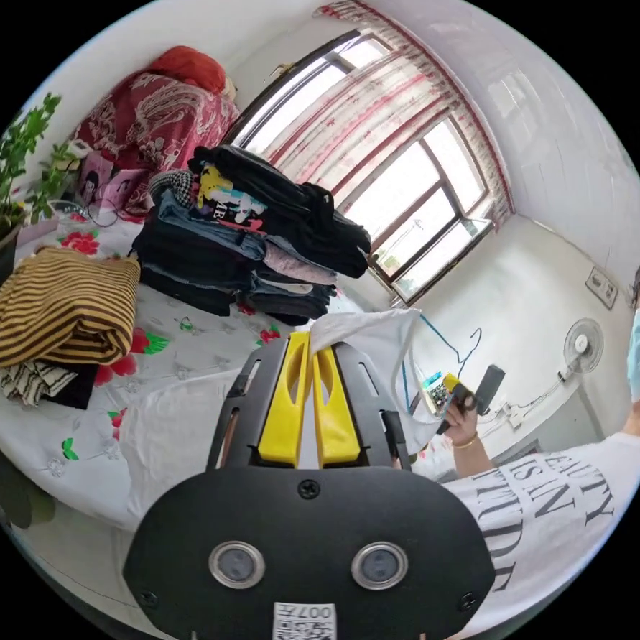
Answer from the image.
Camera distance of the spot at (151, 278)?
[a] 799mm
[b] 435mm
b

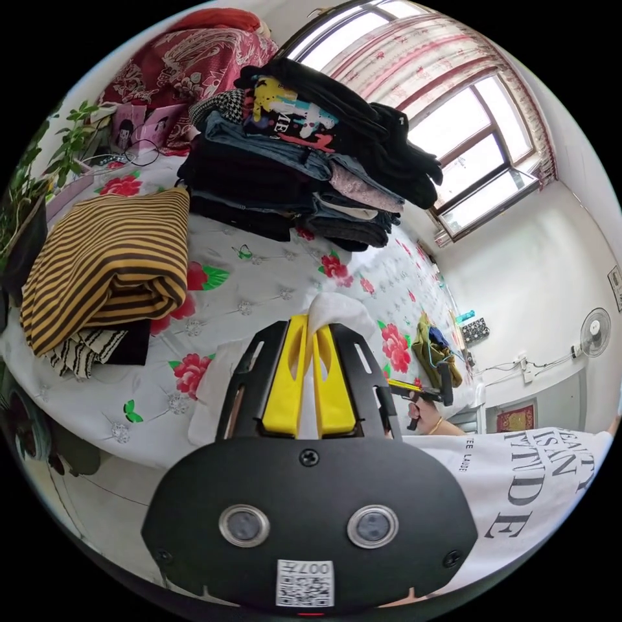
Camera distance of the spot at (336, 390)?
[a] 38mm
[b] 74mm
b

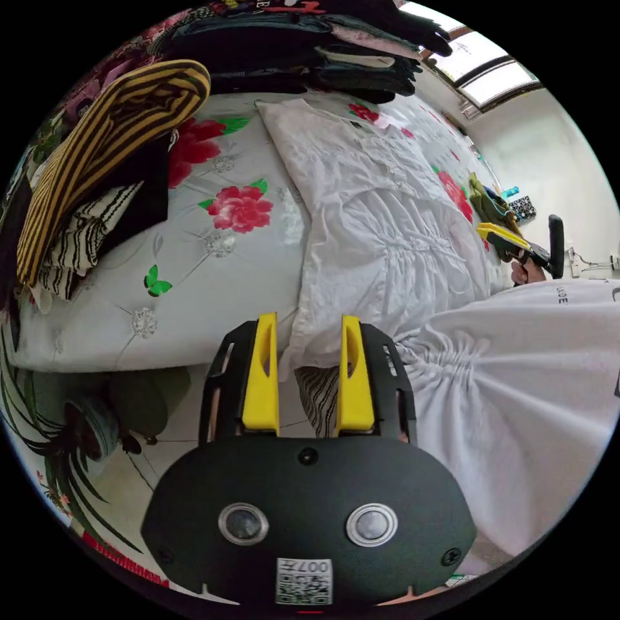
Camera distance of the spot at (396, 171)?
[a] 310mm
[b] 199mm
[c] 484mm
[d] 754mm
a

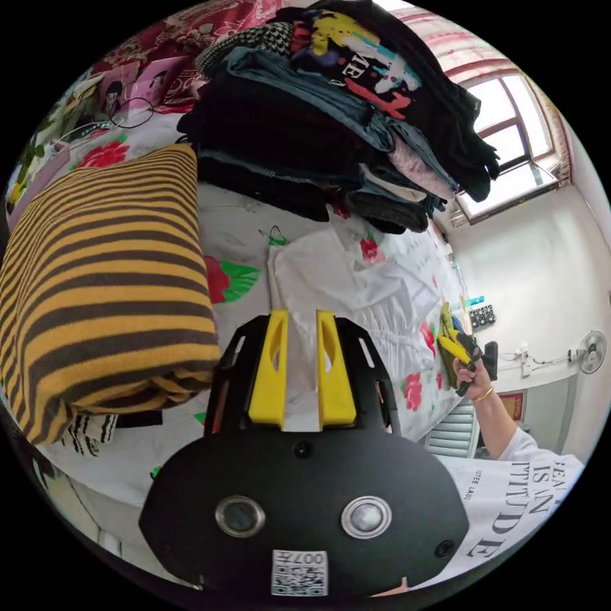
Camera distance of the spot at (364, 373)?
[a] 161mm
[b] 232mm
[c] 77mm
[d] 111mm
c

